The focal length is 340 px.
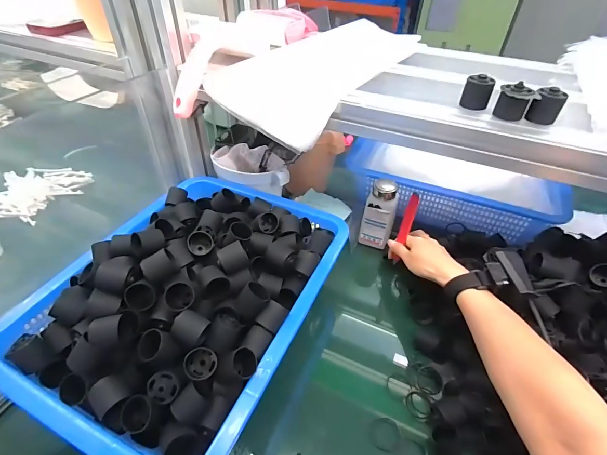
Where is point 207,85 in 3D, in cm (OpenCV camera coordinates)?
(-12.5, -18.4, 43.8)

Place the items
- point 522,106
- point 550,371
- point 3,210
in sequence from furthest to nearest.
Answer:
point 3,210 > point 522,106 > point 550,371

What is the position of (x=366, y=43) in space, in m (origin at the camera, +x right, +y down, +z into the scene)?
(0.108, -0.320, 0.590)

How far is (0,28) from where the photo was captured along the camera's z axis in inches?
25.05

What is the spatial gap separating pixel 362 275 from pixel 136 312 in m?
0.46

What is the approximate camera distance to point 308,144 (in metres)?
0.41

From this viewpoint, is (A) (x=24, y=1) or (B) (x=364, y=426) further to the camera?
(A) (x=24, y=1)

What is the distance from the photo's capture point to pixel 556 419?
0.29 metres

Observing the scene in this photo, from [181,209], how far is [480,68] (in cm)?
48.9

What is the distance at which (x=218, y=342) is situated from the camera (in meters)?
0.35

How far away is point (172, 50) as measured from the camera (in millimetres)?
477

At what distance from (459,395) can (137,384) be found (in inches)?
14.49

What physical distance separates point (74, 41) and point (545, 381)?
2.727ft

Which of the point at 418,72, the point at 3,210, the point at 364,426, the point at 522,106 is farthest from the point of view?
the point at 3,210

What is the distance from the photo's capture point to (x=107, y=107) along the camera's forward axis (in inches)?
46.73

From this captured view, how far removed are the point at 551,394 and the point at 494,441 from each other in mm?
135

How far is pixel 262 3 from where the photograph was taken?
63.9cm

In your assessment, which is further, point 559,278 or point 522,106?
point 559,278

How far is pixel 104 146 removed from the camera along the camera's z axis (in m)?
1.29

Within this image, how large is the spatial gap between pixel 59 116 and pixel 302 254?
115.3cm

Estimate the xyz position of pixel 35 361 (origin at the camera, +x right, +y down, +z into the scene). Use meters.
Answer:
(-0.286, 0.143, 0.360)

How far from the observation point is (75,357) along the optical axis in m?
0.33

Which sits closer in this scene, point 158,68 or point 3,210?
point 158,68
